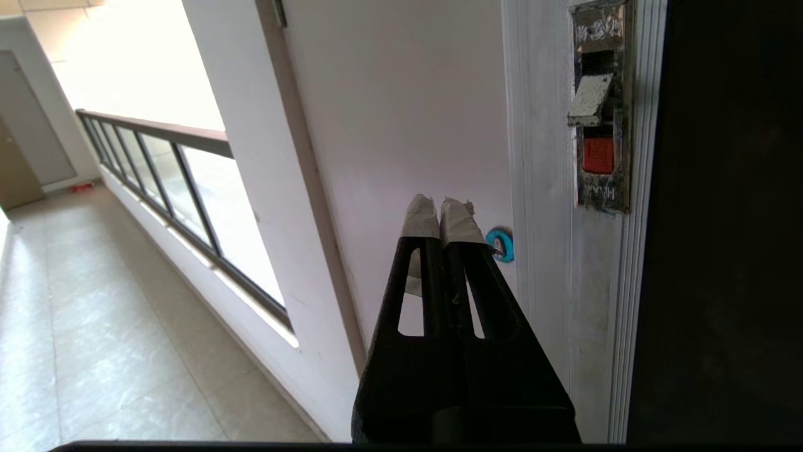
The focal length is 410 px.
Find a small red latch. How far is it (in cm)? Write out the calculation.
Position in the image: (599, 154)
Edges: (598, 137), (598, 174)
Apparent size = 174 - 137 = 37 px
Real size ≈ 1.5 cm
Distance = focal length · real size / apparent size = 410 · 1.5 / 37 = 16.6 cm
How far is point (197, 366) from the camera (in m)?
2.18
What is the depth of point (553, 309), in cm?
21.0
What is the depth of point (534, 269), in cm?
21.0
